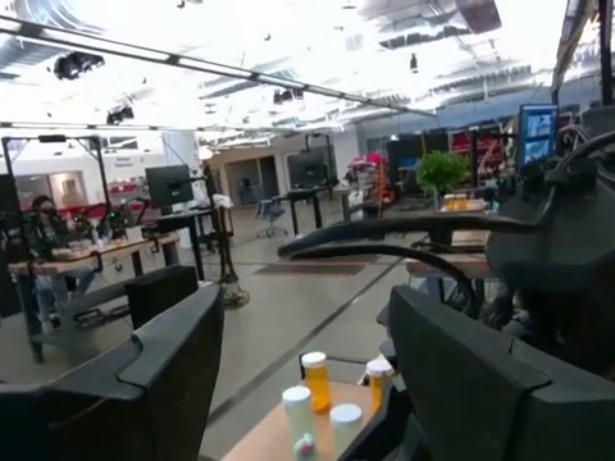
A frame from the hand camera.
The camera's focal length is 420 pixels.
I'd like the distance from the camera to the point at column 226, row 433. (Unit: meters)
2.09 meters
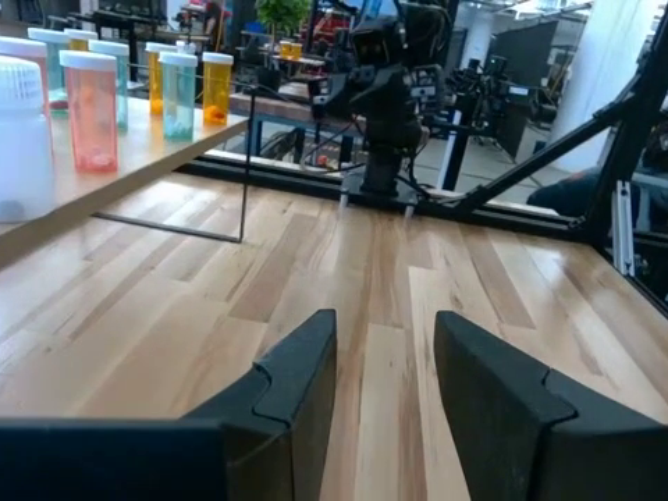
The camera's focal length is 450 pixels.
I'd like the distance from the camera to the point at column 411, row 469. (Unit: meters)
0.28 meters
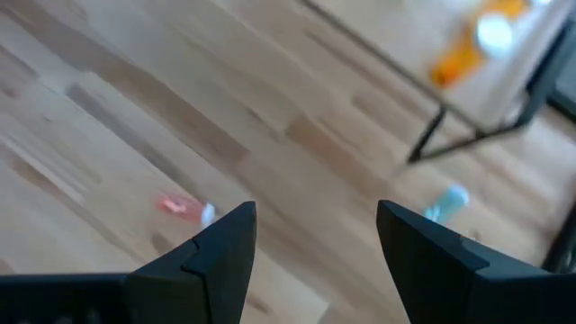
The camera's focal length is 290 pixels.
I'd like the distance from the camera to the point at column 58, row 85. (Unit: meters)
0.37 meters
